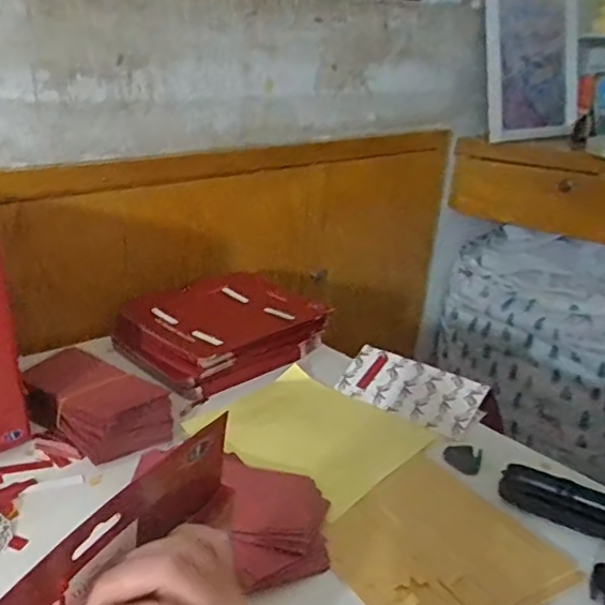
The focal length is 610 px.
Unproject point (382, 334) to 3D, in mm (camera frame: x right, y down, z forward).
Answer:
(203, 88, 1642)

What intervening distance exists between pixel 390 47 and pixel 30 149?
2.655ft

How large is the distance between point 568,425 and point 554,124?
0.715 metres

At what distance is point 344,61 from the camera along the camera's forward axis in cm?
122.1

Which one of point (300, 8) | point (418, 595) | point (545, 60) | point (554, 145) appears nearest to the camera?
point (418, 595)

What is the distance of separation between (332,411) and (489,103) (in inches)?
37.60

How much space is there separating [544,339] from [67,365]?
1105 millimetres

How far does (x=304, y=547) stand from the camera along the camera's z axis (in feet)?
1.723

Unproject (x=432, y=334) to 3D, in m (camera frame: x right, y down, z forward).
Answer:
(0.334, 0.089, 1.673)

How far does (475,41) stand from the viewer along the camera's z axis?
4.823 ft

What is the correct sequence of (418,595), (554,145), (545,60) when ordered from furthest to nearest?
(545,60) → (554,145) → (418,595)

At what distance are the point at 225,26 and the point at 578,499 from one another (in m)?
0.850

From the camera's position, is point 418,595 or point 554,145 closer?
point 418,595

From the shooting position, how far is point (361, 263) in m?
1.554

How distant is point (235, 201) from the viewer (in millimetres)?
1081

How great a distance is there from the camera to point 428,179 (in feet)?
4.766

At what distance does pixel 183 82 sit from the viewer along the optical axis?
0.982 m

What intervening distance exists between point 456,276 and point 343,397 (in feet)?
2.858

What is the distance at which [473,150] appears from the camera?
155.8 cm

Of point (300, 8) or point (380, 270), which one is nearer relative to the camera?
point (300, 8)

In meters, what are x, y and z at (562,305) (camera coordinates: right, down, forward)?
(0.552, 0.011, 1.408)

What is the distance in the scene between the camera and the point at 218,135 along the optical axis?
1.081 metres

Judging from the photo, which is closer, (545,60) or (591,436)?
(591,436)
